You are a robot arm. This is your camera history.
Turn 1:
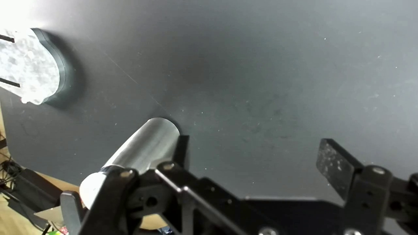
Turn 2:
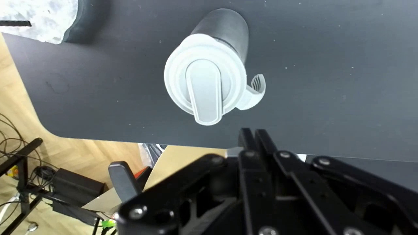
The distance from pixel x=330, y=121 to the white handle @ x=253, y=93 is 31.7cm.
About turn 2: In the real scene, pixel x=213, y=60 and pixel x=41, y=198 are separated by 233.6cm, point to point.
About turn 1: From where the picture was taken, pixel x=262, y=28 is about 44.6cm away.
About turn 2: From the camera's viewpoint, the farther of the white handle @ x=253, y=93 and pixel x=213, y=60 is the white handle @ x=253, y=93.
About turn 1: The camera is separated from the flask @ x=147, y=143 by 46.7cm.
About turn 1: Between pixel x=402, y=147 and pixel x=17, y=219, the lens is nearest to pixel x=402, y=147.
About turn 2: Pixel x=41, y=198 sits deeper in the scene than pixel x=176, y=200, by 187.8cm.
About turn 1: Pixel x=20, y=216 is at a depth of 219.4cm.
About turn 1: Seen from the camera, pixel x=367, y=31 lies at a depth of 41.4cm.
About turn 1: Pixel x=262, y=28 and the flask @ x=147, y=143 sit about 31.1cm from each other.
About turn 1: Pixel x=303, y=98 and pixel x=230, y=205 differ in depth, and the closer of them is pixel x=230, y=205.
